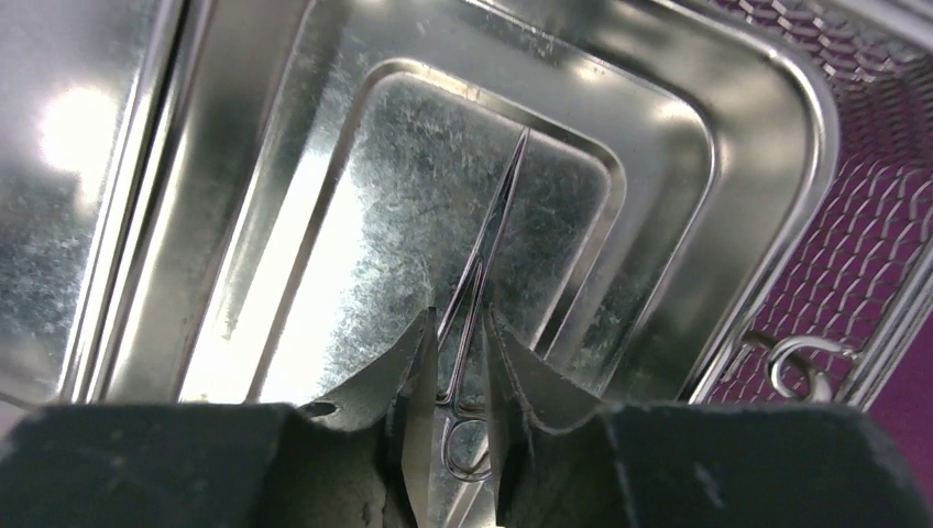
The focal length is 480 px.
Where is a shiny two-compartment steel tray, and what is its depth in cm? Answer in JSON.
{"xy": [351, 107], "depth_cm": 15.8}
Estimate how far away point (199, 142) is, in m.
0.161
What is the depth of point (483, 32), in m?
0.153
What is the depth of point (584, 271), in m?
0.166
